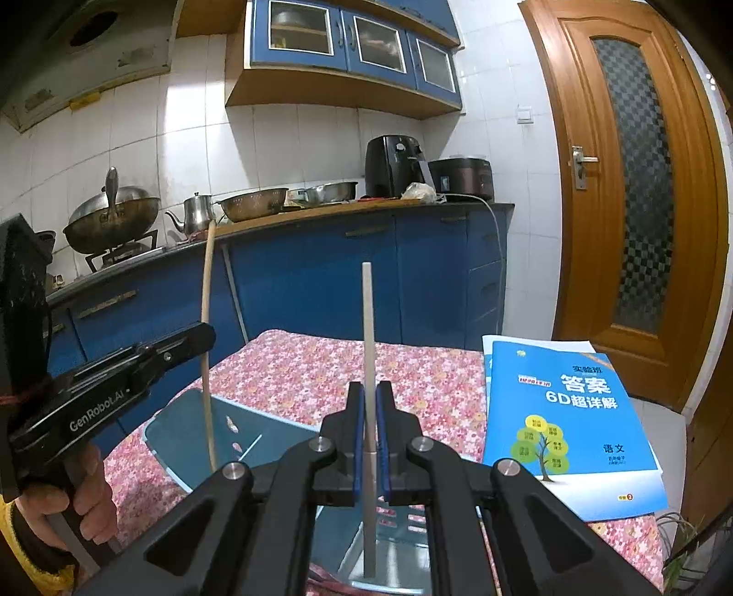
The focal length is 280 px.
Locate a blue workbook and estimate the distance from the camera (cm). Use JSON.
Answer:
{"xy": [573, 417], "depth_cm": 22.2}

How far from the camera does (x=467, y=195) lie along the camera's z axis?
104.2 cm

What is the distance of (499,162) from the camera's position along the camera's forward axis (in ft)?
3.669

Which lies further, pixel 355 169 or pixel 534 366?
pixel 355 169

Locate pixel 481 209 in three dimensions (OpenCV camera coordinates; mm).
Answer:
(469, -446, 1022)

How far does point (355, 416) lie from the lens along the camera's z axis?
9.5 cm

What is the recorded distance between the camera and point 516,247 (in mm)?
1224

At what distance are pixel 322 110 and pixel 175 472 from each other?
4.433 ft

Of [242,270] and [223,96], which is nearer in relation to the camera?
[242,270]

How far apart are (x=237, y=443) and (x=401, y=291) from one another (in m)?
0.731

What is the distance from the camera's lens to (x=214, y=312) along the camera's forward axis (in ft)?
1.736

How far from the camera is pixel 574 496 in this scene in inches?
5.55

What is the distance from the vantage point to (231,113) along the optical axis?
2.550ft

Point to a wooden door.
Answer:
(642,184)

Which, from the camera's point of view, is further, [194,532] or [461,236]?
[461,236]

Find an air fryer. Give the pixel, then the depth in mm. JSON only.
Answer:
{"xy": [394, 165], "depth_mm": 942}

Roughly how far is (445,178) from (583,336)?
941 millimetres

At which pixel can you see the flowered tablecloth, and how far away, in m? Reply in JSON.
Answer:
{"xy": [312, 362], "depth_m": 0.404}

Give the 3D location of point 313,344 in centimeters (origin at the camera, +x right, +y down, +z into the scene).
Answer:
(-8.7, 4.2, 45.3)

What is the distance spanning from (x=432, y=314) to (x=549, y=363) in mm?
671

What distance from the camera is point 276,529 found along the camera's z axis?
4.6 centimetres
